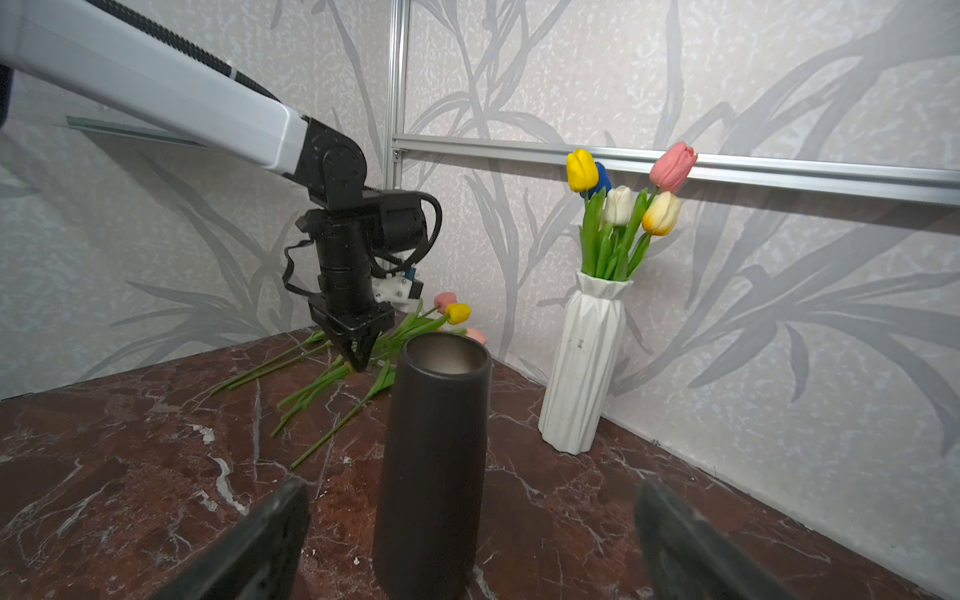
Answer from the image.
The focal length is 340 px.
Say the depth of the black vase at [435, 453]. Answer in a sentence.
In this image, the depth of the black vase at [435, 453] is roughly 24.3 centimetres.
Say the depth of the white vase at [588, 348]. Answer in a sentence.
In this image, the depth of the white vase at [588, 348] is roughly 43.6 centimetres.
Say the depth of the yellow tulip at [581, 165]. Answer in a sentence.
In this image, the depth of the yellow tulip at [581, 165] is roughly 37.9 centimetres.
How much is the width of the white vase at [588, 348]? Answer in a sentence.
To grasp the white vase at [588, 348], the gripper must open about 7.4 centimetres.
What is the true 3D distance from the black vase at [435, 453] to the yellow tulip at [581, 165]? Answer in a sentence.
The real-world distance between the black vase at [435, 453] and the yellow tulip at [581, 165] is approximately 31.9 centimetres.
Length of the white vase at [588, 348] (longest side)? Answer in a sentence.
At full length, the white vase at [588, 348] measures close to 23.8 centimetres.
